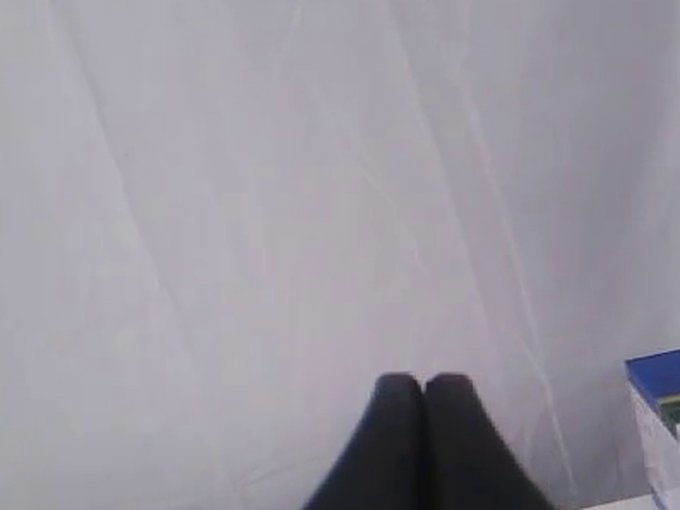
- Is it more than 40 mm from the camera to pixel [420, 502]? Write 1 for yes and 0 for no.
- 1
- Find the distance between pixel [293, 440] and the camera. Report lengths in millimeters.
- 825 mm
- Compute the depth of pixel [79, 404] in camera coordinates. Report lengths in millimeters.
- 823 mm
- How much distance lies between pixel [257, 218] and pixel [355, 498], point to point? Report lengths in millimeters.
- 691 mm
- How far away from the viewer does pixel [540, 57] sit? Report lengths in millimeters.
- 720 mm
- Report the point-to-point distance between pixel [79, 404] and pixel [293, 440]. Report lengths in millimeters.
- 201 mm
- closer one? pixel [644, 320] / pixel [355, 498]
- pixel [355, 498]
